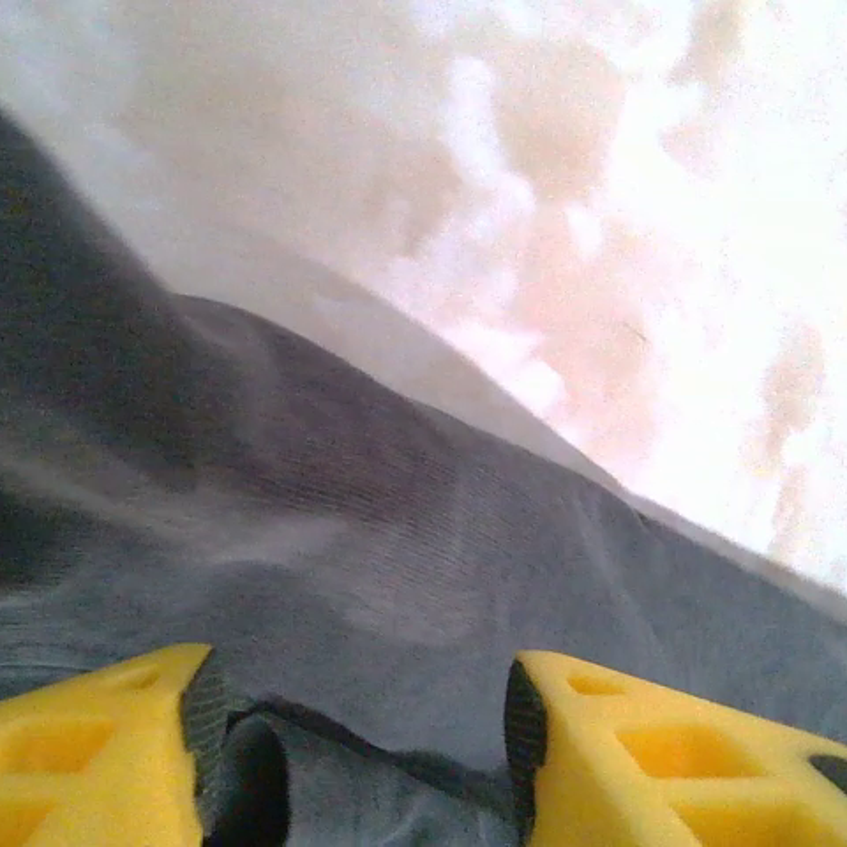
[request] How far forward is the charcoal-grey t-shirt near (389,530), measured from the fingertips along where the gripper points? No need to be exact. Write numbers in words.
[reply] two inches
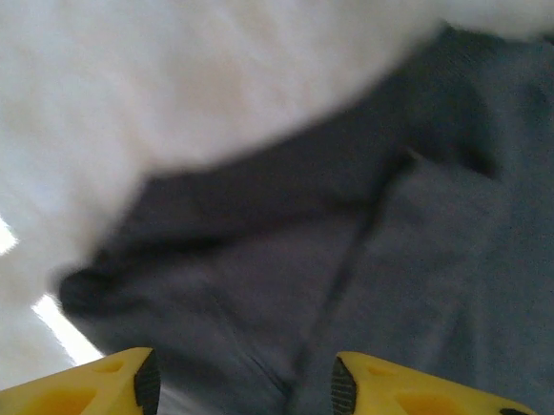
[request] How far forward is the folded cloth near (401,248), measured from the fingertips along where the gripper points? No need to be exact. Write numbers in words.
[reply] four inches
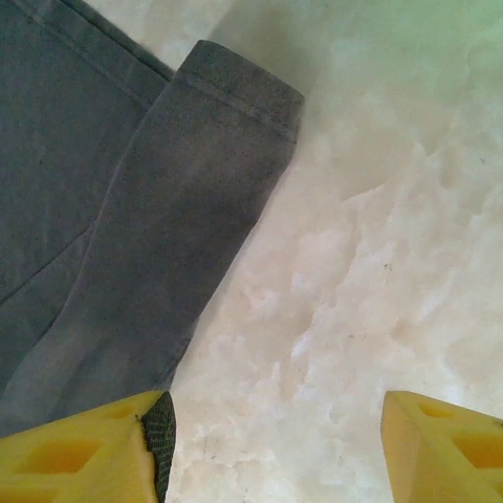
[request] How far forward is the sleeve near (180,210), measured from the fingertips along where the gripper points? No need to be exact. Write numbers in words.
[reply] six inches
